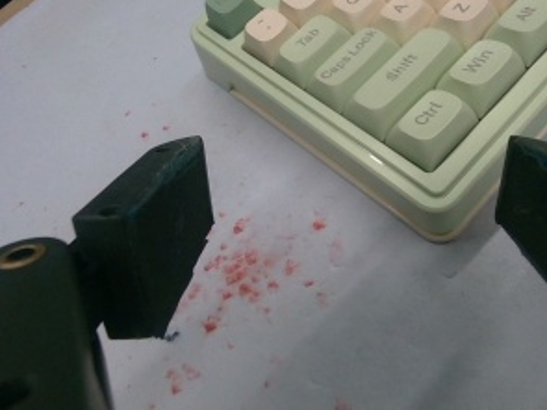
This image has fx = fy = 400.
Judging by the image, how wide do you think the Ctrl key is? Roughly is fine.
~22 millimeters

